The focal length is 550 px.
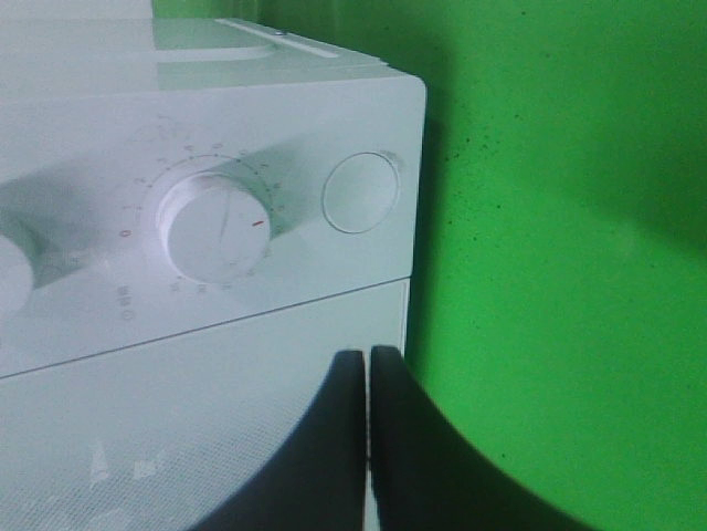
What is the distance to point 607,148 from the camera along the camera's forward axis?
171 mm

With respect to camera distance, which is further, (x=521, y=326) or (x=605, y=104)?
(x=521, y=326)

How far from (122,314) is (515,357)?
15.0cm

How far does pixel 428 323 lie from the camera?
27.1 centimetres

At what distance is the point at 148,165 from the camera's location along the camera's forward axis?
0.186 meters

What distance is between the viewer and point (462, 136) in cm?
23.3

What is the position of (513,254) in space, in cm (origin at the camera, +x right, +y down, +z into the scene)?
(6.1, 0.4, 21.3)

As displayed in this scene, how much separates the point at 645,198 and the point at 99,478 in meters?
0.229

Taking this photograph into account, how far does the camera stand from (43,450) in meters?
0.214

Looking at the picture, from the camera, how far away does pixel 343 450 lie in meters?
0.077

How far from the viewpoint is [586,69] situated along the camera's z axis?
175mm

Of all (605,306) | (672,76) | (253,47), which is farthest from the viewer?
(253,47)

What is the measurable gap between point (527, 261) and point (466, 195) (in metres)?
0.044

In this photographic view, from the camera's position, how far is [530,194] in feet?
0.661

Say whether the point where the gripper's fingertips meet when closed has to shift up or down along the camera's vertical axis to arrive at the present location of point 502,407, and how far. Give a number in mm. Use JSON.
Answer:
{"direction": "down", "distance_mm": 35}

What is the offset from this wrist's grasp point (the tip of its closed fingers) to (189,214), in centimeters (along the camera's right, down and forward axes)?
(-5.4, -4.1, 6.2)

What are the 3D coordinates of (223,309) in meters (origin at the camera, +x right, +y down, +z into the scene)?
(-0.052, 0.026, 0.222)

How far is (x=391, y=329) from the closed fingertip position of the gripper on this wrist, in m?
0.146

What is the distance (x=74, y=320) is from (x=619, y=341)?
0.600 feet

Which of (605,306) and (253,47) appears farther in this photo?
(253,47)

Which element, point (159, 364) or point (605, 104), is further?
point (159, 364)

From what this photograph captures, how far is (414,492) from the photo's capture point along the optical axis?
0.229 feet

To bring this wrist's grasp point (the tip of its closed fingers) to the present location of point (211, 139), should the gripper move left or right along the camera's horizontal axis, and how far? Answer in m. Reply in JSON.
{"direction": "left", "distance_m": 0.049}

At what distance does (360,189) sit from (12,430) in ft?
0.521

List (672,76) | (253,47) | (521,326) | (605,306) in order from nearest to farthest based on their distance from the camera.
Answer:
1. (672,76)
2. (605,306)
3. (521,326)
4. (253,47)

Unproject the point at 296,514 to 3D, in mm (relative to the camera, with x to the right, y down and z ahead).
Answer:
(-6, 29, 60)

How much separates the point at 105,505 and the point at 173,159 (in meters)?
0.153
